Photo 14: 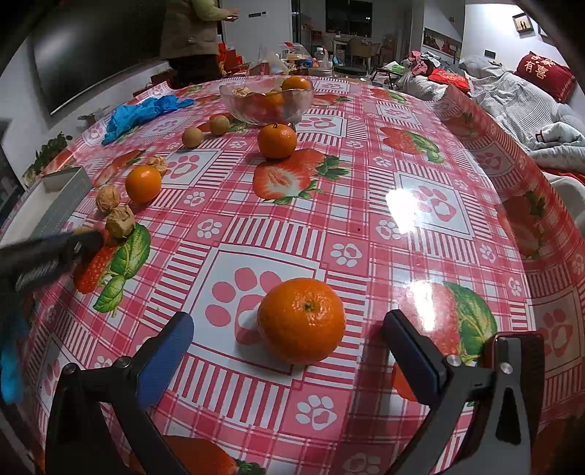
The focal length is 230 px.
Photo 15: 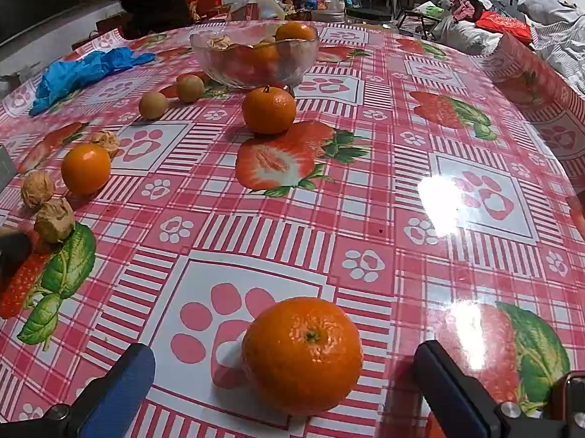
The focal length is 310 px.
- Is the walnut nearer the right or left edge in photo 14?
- left
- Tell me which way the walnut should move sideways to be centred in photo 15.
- right
